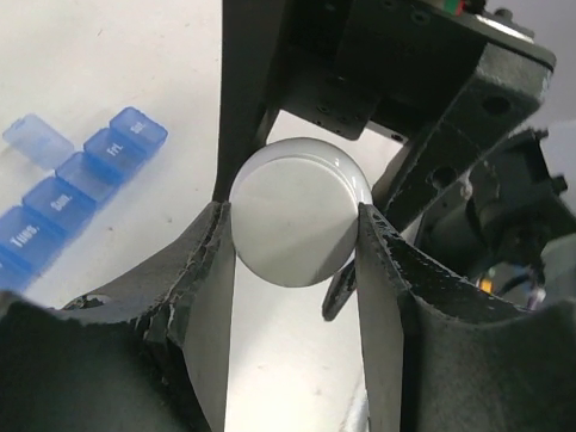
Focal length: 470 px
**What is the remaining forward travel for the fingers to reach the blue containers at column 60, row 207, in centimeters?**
8.3 centimeters

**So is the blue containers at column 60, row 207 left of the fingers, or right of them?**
left

